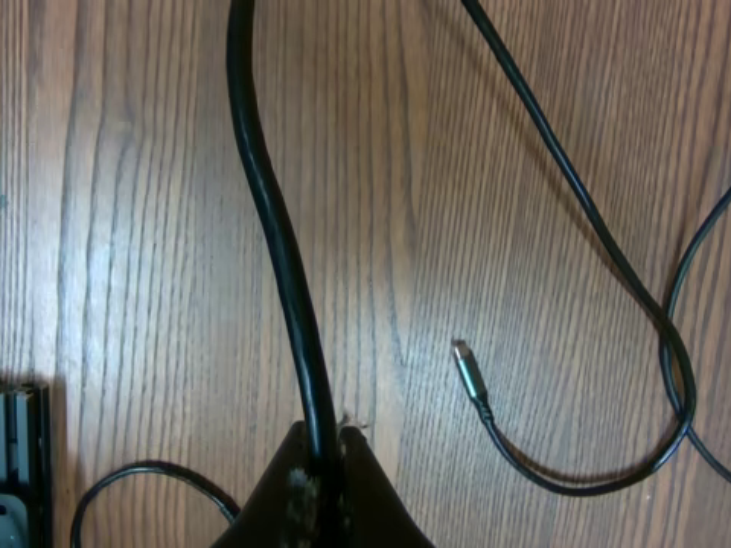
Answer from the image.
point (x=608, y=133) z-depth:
10.2 in
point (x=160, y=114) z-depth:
10.2 in
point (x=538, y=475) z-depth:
11.0 in
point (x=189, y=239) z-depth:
10.5 in
